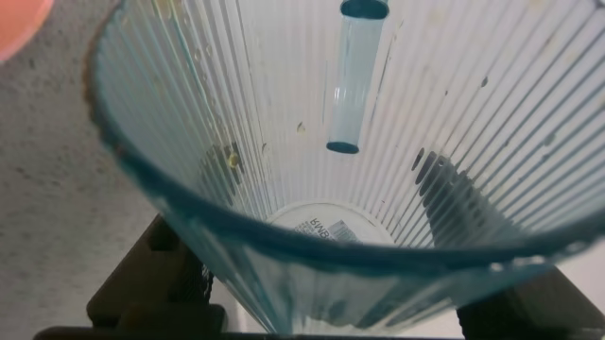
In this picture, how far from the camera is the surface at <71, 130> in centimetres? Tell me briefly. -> About 19.9cm.
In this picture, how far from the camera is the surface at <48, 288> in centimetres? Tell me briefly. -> About 19.5cm.
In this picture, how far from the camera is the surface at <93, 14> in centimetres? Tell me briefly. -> About 20.6cm.
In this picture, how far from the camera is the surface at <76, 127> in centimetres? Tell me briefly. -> About 20.2cm.
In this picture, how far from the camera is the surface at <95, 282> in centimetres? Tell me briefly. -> About 22.5cm.
